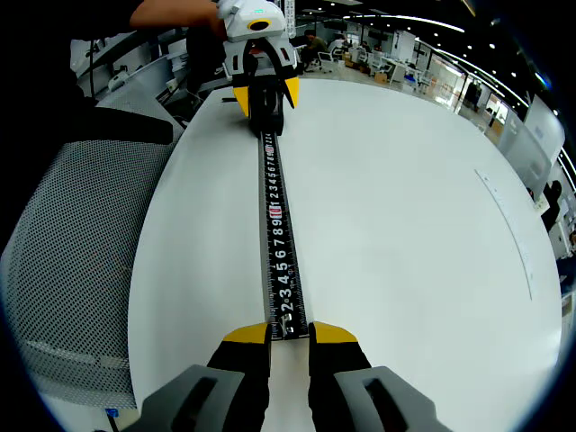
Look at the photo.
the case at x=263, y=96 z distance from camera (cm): 21.5
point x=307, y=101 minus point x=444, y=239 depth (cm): 16.5
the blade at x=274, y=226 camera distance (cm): 16.5
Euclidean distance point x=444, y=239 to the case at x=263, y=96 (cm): 28.8
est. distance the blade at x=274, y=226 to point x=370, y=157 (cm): 15.8
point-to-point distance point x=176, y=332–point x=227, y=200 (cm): 13.6
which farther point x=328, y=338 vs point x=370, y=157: point x=370, y=157
